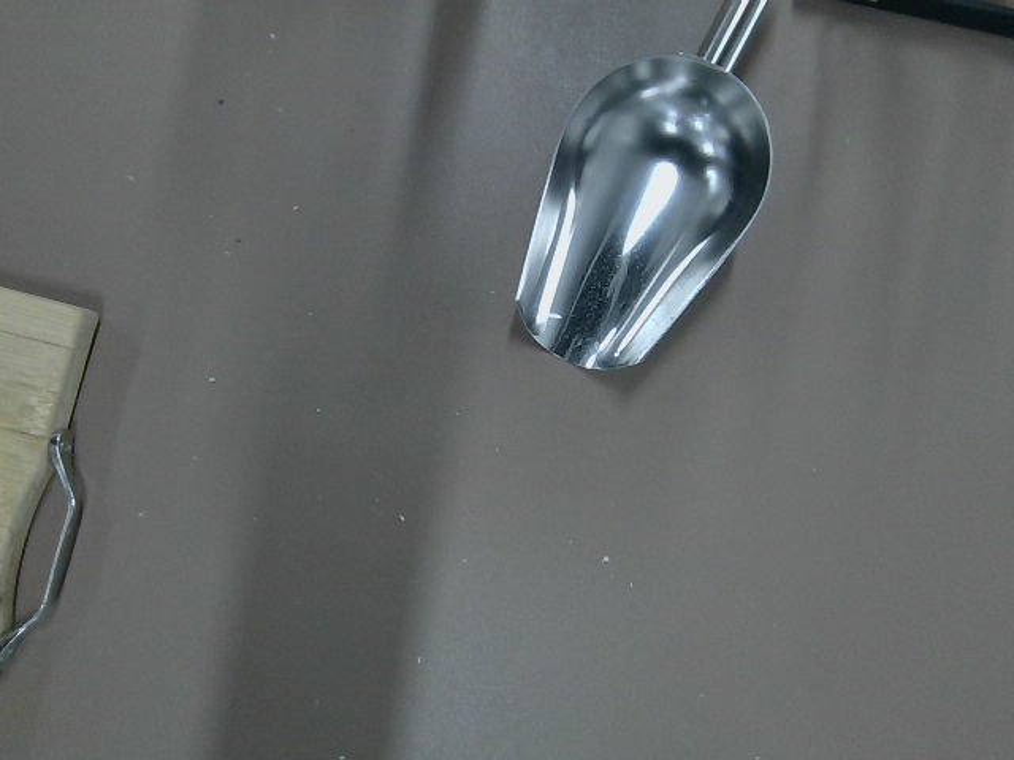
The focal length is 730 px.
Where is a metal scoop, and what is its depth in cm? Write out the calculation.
Position in the image: (656, 186)
Endpoints: (561, 138), (752, 215)
Span in the image = √((752 - 561)² + (215 - 138)²) = 206 px
True span ≈ 9.5 cm
Depth = focal length · true span / span in the image = 730 · 9.5 / 206 = 33.7 cm
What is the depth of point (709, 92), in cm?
33.8
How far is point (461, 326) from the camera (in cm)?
37.2
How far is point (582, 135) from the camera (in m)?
0.343
